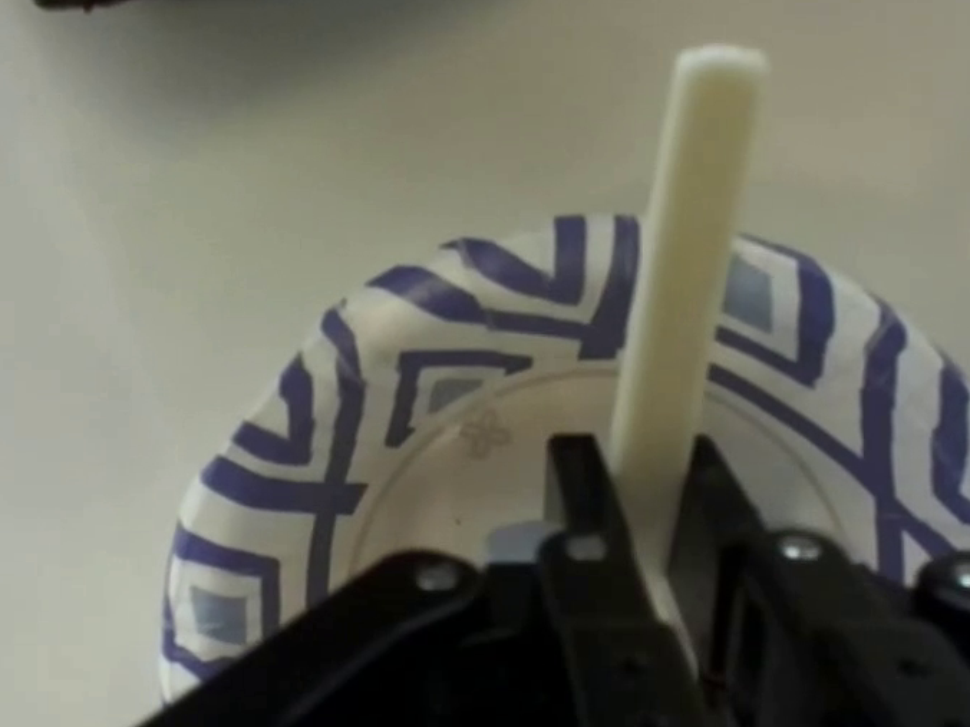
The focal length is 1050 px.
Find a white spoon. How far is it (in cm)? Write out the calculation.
Location: (686, 248)
Endpoints: (634, 296), (719, 312)
Apparent size = sqrt((719 - 634)**2 + (312 - 296)**2) = 86 px
Real size ~ 1.2 cm
Depth = focal length * real size / apparent size = 1050 * 1.2 / 86 = 14.7 cm
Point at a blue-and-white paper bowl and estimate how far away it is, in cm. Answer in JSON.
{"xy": [263, 491], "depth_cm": 17.5}
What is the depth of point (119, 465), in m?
0.215
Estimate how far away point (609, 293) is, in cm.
16.7
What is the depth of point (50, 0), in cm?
20.0
